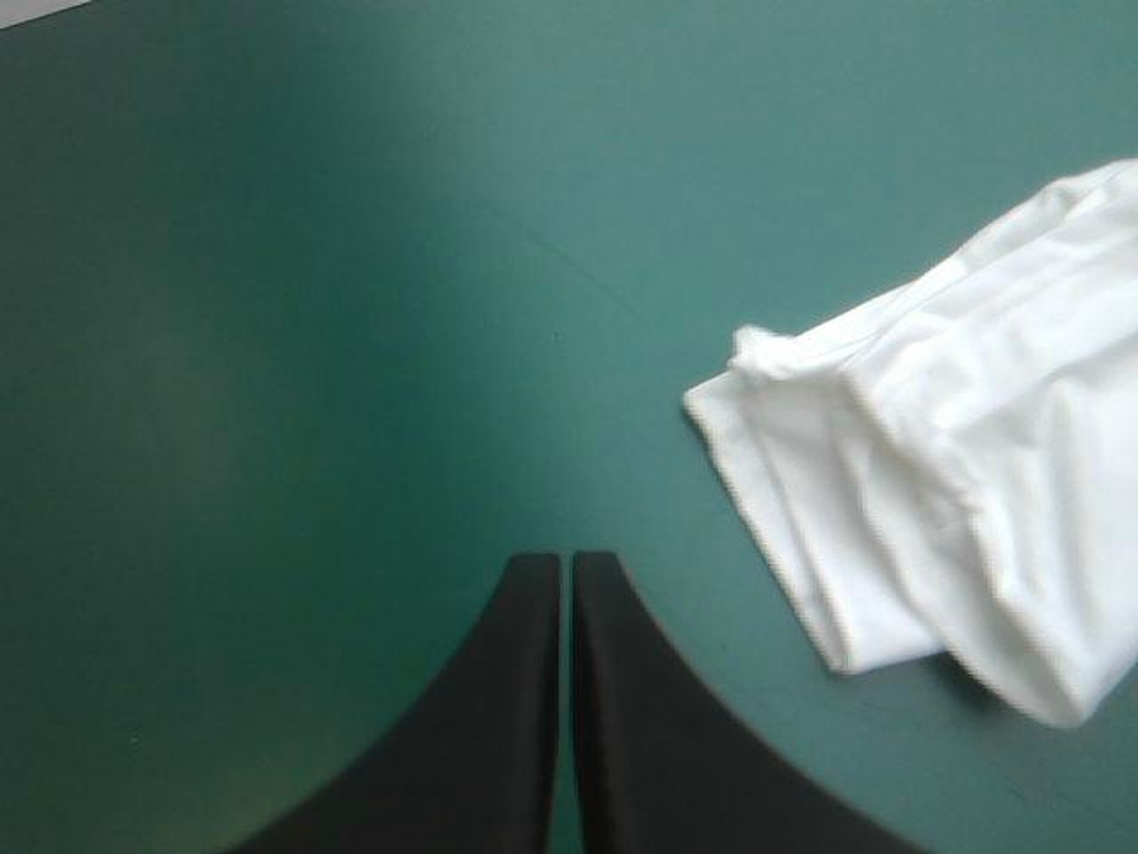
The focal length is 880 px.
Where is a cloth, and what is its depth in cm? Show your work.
Pixel: (921, 458)
Edge pixels: (708, 443), (1124, 443)
Apparent span = 1124 − 708 = 416 px
Actual span ≈ 17.8 cm
Distance from the camera = focal length × actual span ÷ apparent span = 880 × 17.8 ÷ 416 = 37.7 cm
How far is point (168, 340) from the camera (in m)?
0.45
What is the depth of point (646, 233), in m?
0.45
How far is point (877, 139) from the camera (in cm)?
45.4
